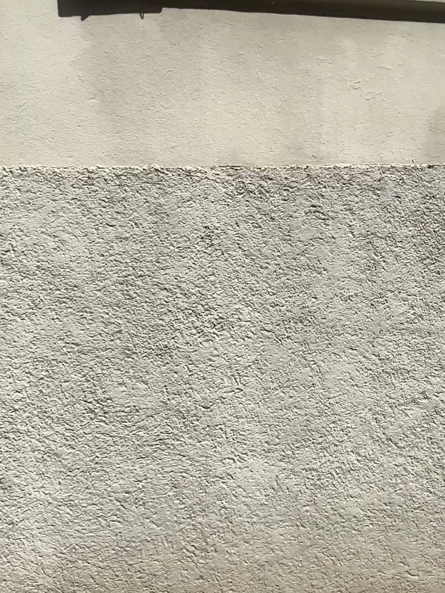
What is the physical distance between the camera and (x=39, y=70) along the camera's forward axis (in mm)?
2339

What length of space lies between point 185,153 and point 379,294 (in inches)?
39.2

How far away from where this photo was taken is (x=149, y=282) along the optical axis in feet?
8.06

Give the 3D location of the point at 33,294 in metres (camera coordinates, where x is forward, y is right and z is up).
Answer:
(2.36, -0.69, 0.01)

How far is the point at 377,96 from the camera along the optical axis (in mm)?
2648

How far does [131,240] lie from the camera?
2433 millimetres

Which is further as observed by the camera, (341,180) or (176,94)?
(341,180)

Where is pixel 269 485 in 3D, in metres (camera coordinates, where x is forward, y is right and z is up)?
(2.59, 0.19, -0.77)

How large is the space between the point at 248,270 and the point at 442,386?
1018 mm

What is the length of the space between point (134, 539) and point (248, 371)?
77 centimetres

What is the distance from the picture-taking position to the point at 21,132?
2335 mm

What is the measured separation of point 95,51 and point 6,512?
1724mm

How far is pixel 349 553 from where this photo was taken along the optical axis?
8.83ft

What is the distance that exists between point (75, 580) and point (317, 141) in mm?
1950

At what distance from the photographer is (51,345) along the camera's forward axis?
7.80 ft

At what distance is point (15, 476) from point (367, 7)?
2.31m

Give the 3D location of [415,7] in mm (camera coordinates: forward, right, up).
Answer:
(2646, 811, 1215)

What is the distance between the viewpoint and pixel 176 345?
8.16 feet

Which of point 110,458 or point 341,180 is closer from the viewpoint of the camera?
point 110,458

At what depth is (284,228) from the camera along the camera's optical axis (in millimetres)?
2571

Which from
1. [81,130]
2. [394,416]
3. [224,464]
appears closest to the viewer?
[81,130]

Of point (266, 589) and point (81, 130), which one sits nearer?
point (81, 130)

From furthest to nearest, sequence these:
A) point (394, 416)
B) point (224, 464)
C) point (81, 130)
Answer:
point (394, 416), point (224, 464), point (81, 130)
